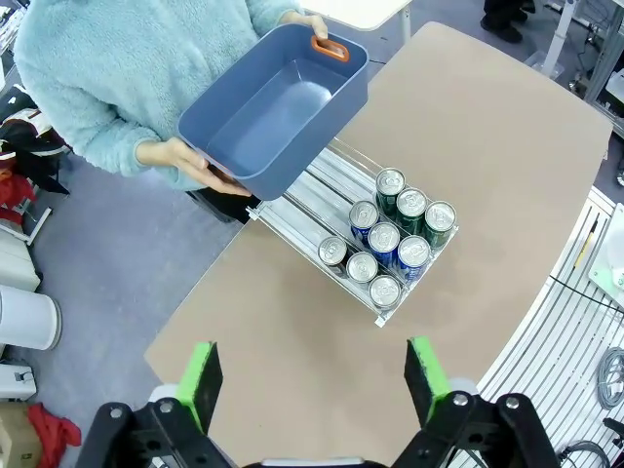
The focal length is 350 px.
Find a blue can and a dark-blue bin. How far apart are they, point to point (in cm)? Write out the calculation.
Blue can: pixel (414, 251), depth ≈ 53.9 cm
Dark-blue bin: pixel (271, 112), depth ≈ 57.9 cm
Gap in the image plane ≈ 33.2 cm
Depth gap = 57.9 - 53.9 = 4.0 cm
Straight-line distance = sqrt(gap in the image plane^2 + depth gap^2) = sqrt(33.2^2 + 4.0^2) = 33.4 cm
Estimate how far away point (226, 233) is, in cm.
180.7
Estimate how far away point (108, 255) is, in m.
1.961
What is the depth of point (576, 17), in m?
1.636
